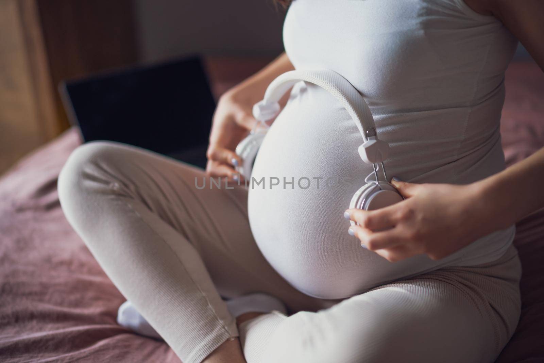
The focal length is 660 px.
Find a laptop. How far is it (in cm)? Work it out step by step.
Location: (147, 108)
Opposite edges: (63, 100), (212, 114)
Size in the image = sqrt((212 - 63)**2 + (114 - 100)**2) = 150 px
Actual size ~ 34.0 cm
Depth = focal length * actual size / size in the image = 660 * 34.0 / 150 = 149.6 cm
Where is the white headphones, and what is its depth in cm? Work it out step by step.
Location: (358, 115)
Opposite edges: (265, 94), (402, 198)
Size in the image = sqrt((402 - 265)**2 + (198 - 94)**2) = 172 px
Actual size ~ 19.9 cm
Depth = focal length * actual size / size in the image = 660 * 19.9 / 172 = 76.4 cm
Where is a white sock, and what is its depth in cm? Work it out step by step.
Location: (233, 307)
Opposite edges: (117, 322), (282, 302)
Size in the image = sqrt((282 - 117)**2 + (322 - 302)**2) = 166 px
Actual size ~ 23.3 cm
Depth = focal length * actual size / size in the image = 660 * 23.3 / 166 = 92.6 cm
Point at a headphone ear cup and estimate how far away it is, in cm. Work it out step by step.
Location: (374, 197)
Opposite edges: (349, 203), (399, 193)
Size in the image = sqrt((399 - 349)**2 + (203 - 193)**2) = 51 px
Actual size ~ 5.7 cm
Depth = focal length * actual size / size in the image = 660 * 5.7 / 51 = 73.8 cm
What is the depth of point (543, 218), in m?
1.081
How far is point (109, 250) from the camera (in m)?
0.875
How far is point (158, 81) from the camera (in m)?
1.520
